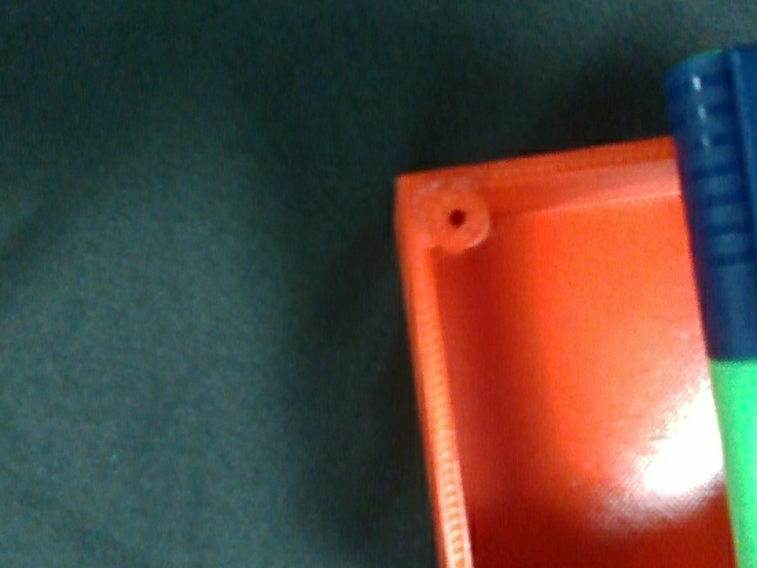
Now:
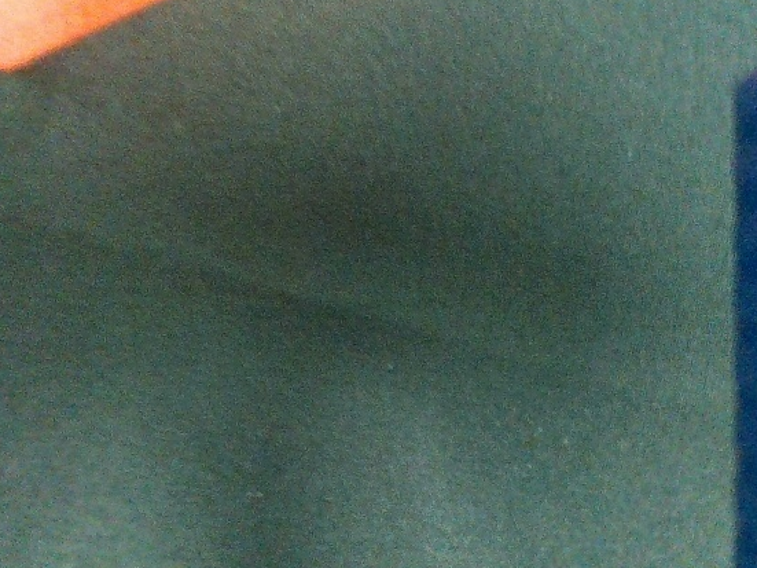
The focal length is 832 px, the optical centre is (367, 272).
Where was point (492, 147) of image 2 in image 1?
out of view
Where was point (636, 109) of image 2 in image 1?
out of view
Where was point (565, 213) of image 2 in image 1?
out of view
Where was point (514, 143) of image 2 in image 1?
out of view
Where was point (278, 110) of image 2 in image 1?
out of view
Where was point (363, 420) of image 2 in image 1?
out of view
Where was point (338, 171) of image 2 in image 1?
out of view
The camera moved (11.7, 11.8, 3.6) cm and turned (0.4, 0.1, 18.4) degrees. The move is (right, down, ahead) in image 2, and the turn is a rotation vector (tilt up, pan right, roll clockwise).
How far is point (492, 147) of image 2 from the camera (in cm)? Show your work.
Match in image 1: out of view, so can't triangulate
Depth by eye ≈ 15.9 cm
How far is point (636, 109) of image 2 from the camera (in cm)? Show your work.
Match in image 1: out of view, so can't triangulate
Depth by eye ≈ 15.8 cm
